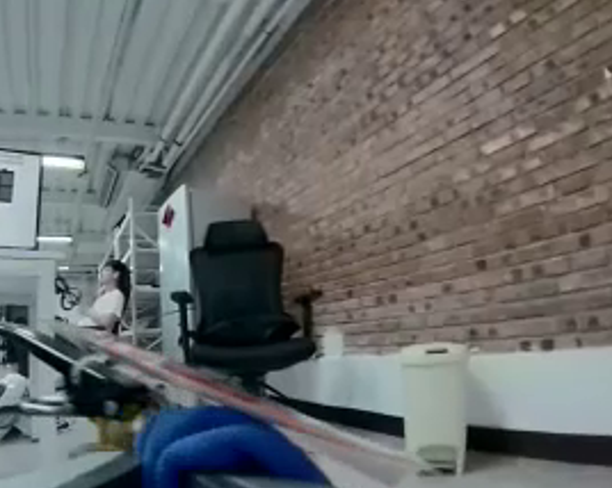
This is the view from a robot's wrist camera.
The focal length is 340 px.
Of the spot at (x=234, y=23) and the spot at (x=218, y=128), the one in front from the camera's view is the spot at (x=234, y=23).
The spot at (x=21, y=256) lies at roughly 0.75 m from the camera.
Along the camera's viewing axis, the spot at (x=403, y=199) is 1.68 m out.
